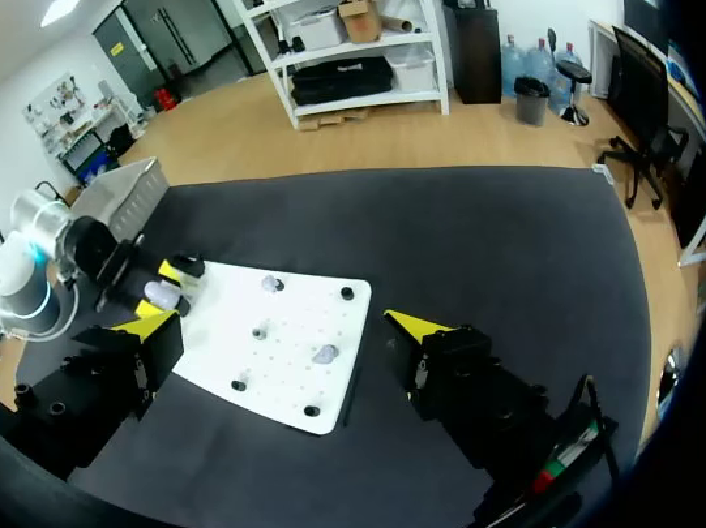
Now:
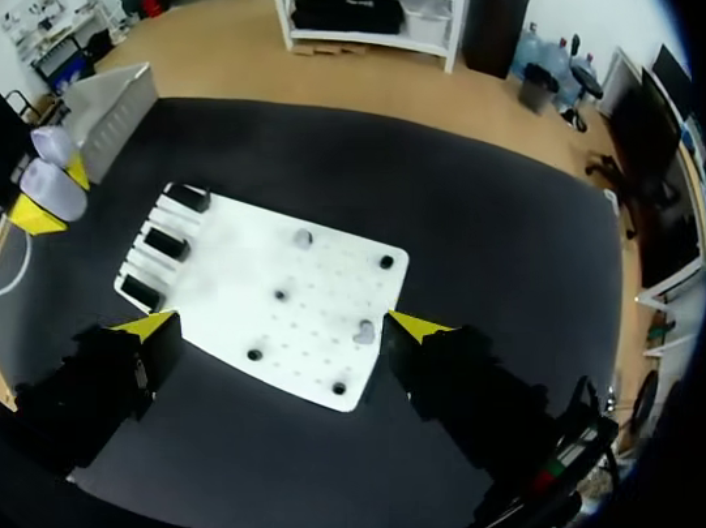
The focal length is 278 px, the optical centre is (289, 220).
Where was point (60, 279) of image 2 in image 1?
hidden
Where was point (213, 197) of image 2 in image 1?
[206, 264]
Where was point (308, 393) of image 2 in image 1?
[287, 417]
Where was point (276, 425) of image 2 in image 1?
[258, 450]
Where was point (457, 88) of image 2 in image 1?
[456, 126]
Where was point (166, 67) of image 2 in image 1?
[181, 158]
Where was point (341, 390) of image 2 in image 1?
[315, 413]
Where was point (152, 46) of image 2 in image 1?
[168, 138]
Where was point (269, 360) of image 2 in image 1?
[252, 390]
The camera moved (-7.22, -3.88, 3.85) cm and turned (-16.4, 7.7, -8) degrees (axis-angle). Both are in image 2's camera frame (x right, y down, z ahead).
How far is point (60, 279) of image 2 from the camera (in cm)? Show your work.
In image 1: hidden, so can't triangulate
Depth by eye ≈ 31.6 cm
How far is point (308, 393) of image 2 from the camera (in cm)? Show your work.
In image 1: (287, 417)
Lens distortion: too large to triangulate
Depth by eye ≈ 20.6 cm
